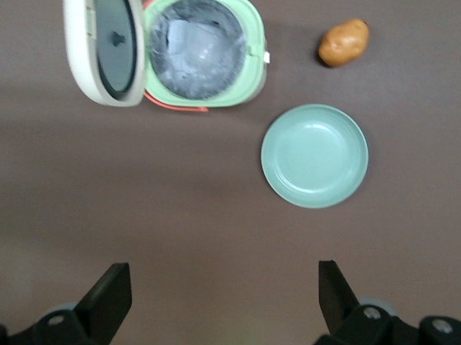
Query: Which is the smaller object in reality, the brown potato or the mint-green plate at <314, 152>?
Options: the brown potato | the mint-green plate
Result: the brown potato
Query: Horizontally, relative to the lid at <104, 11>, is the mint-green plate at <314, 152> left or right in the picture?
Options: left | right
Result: right
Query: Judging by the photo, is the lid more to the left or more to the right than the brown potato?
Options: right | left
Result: left
